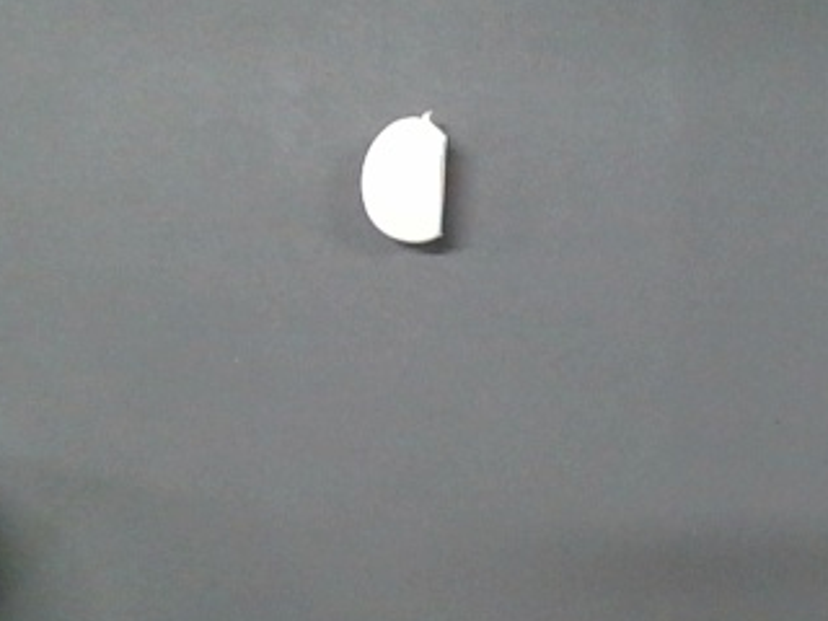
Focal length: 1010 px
Longest side of the bun — how long? Give it in cm.
Answer:
6.5 cm
What's the actual width across the bun? Give it in cm.
Answer:
4.6 cm
